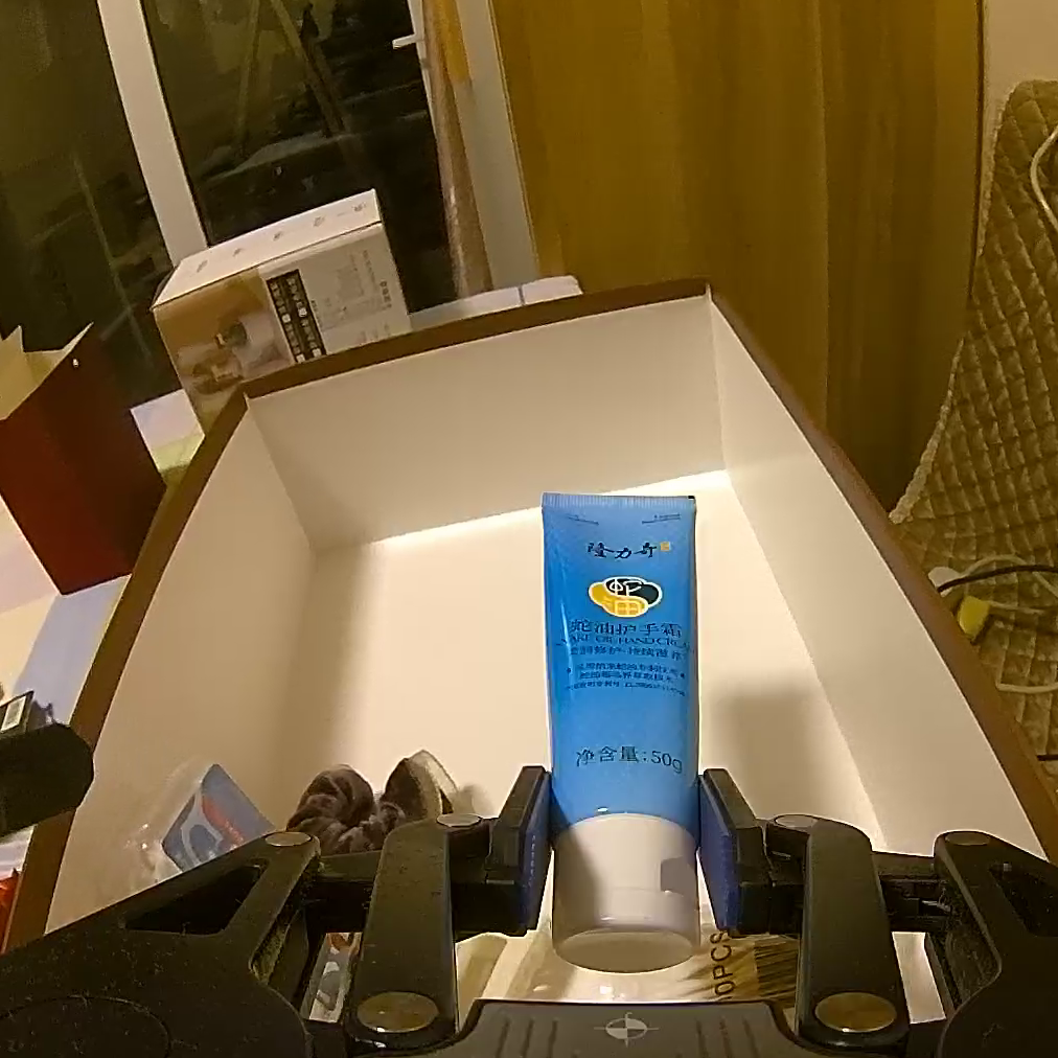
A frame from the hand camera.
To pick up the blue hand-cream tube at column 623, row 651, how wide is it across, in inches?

1 in.

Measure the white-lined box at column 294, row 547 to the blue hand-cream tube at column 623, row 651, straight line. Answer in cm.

30 cm.

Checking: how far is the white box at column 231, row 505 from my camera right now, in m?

0.33 m.

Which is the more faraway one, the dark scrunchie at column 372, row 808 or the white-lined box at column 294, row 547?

The white-lined box.

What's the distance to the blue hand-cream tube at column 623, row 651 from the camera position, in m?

0.16 m.

